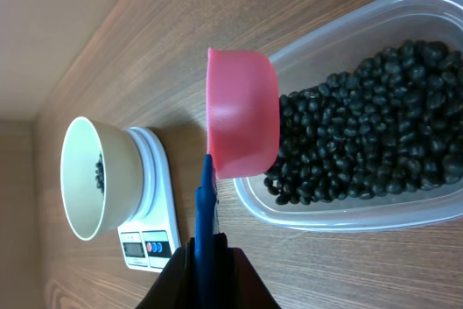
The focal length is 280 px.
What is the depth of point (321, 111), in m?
0.216
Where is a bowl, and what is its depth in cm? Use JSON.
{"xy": [82, 200], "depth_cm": 44.8}
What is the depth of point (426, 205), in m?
0.136
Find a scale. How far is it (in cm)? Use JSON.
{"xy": [148, 232], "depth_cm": 41.3}
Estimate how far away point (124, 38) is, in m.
0.502
